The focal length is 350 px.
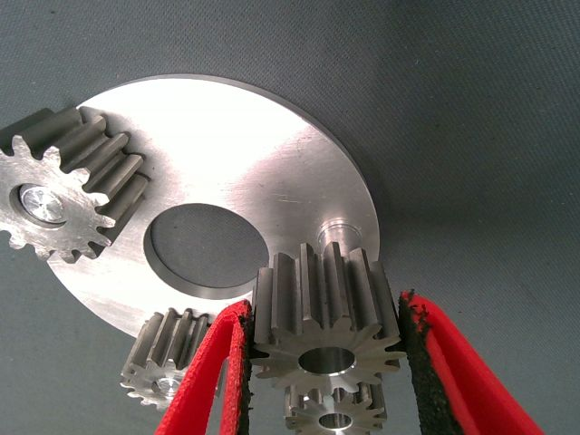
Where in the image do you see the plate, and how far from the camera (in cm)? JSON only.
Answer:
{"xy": [263, 173], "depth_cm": 11.8}

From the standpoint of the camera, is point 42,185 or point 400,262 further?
point 400,262

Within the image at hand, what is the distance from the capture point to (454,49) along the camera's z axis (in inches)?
4.04

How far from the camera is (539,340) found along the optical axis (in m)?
0.18

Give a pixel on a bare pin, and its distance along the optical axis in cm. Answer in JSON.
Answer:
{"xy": [341, 228], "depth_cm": 12.7}

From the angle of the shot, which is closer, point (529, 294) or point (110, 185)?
point (110, 185)

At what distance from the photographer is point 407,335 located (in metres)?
0.09

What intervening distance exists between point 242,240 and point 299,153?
0.158 ft

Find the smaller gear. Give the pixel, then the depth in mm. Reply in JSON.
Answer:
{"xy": [322, 313], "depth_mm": 83}

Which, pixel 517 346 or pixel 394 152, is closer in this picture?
pixel 394 152

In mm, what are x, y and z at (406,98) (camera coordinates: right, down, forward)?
(35, -36, 111)

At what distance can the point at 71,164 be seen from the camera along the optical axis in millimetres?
92

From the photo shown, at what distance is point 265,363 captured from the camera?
89 mm

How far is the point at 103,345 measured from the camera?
184 mm

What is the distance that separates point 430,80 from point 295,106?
4.3cm

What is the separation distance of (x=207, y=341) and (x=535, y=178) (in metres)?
0.12

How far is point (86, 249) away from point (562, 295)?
0.20 meters

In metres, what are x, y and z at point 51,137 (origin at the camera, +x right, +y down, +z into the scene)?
(-0.067, -0.021, 0.094)

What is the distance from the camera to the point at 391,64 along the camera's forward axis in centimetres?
10.5

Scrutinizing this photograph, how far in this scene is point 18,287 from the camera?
0.16 m

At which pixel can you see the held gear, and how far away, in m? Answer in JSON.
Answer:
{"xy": [335, 415], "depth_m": 0.158}
